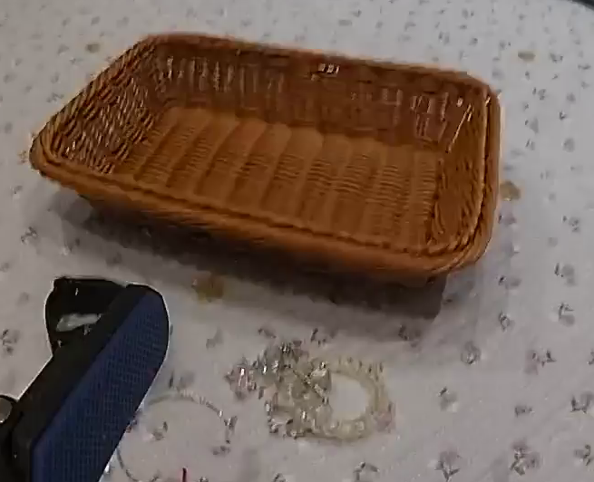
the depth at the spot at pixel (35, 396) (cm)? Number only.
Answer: 8.3
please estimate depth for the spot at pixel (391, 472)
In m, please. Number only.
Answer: 0.246
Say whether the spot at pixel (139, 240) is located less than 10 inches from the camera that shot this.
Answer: no
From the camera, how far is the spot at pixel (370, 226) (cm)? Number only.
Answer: 35.1
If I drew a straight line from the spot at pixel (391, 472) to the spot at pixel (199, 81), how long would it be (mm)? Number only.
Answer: 331
